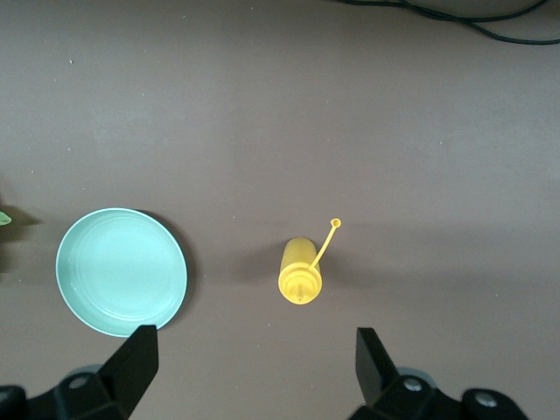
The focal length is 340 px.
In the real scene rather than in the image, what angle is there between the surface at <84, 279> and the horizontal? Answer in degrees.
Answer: 11
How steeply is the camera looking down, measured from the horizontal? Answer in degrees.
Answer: 82
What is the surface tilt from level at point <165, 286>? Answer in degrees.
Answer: 9
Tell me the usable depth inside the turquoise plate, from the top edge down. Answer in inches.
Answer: 0.8
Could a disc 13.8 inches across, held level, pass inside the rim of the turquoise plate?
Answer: no
